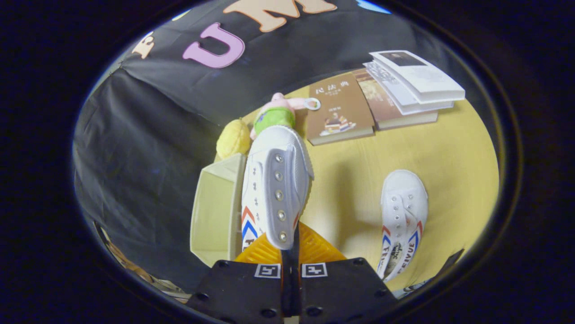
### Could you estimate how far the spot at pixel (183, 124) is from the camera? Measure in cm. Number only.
72.4

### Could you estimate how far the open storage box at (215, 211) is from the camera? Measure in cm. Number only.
36.6

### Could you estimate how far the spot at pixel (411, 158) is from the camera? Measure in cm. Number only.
23.1

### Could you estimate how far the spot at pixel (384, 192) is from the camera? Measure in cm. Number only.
21.1

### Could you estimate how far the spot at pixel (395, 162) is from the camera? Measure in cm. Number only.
25.2

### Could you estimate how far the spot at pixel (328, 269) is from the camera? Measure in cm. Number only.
6.1

